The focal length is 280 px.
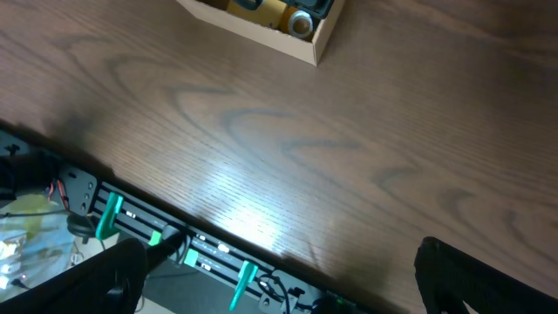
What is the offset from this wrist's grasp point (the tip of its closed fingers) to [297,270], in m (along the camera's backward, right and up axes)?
(-0.329, 0.032, -0.138)

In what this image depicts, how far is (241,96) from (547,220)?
1.443 feet

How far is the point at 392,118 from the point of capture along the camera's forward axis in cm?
38.4

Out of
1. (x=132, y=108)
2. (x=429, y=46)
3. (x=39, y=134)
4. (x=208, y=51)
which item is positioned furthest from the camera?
(x=39, y=134)

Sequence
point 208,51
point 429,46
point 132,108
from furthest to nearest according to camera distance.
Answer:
1. point 132,108
2. point 208,51
3. point 429,46

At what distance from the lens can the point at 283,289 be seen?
1.329 ft

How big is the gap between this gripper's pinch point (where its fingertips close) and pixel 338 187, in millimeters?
322

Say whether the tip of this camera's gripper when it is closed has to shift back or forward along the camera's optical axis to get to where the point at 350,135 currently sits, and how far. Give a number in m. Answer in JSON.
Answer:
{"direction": "forward", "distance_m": 0.301}

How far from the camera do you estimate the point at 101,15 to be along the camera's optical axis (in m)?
0.439

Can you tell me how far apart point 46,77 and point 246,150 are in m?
0.360

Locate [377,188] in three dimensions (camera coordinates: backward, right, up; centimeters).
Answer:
(-39.5, 14.2, -4.6)

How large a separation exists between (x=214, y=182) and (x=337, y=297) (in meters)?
0.242

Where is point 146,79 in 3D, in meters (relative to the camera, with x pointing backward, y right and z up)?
(-0.437, -0.202, 0.118)

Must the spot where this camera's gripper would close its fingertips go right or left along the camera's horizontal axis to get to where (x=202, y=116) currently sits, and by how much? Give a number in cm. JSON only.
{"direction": "left", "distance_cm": 11.1}

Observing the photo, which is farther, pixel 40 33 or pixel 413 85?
pixel 40 33

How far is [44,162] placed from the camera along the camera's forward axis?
43.5cm

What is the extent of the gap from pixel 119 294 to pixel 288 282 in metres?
0.353

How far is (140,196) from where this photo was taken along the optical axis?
0.455 m

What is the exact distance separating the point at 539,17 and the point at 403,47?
6.33 inches

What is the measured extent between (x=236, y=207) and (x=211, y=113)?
0.146 m

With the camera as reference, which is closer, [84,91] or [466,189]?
[466,189]

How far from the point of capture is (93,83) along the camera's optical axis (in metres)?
0.452

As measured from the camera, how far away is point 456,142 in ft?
1.228

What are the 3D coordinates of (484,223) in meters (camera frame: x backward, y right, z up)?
(-0.377, 0.280, -0.091)

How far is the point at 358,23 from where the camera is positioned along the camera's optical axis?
38.1 centimetres

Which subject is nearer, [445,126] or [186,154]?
[445,126]

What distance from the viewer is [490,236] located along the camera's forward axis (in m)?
0.377
